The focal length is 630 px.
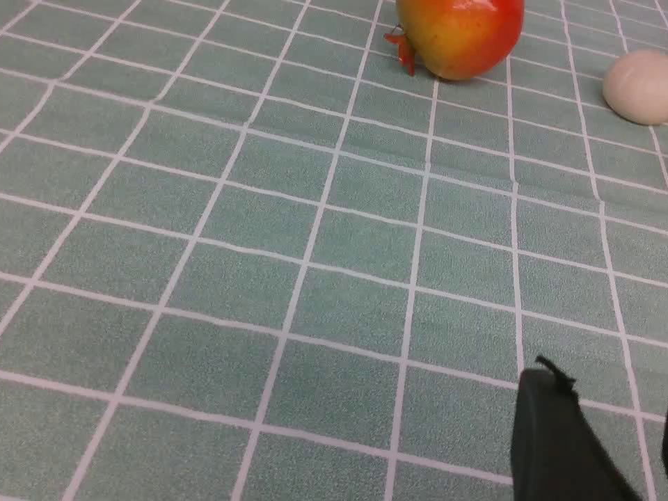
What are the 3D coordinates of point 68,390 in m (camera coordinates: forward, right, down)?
(0.208, -0.085, 0.045)

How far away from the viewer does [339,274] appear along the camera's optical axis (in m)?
0.264

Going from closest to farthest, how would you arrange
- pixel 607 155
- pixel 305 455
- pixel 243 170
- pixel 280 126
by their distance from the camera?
pixel 305 455 → pixel 243 170 → pixel 280 126 → pixel 607 155

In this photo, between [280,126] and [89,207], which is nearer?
[89,207]

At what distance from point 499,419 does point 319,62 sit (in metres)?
0.246

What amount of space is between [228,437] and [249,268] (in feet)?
0.247

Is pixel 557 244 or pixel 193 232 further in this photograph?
pixel 557 244

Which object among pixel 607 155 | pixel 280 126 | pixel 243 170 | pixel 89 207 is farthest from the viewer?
pixel 607 155

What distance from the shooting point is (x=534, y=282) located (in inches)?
11.11

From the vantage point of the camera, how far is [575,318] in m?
0.270

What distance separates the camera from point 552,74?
0.428 metres

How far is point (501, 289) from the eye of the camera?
0.902ft

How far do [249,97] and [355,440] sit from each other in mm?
206

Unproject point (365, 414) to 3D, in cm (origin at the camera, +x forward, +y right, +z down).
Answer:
(22.0, 1.1, 5.8)

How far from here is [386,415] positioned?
221 millimetres

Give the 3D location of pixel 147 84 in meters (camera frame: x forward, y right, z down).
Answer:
(0.336, -0.097, -0.086)

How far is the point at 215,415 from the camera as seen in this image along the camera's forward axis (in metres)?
0.210

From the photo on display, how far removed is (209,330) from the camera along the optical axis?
23.4 centimetres

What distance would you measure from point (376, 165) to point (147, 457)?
0.599 feet

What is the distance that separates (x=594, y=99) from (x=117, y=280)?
32.7 cm

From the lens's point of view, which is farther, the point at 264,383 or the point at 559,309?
the point at 559,309

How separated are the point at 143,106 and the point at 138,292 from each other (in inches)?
4.79

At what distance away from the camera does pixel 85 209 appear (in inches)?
10.47
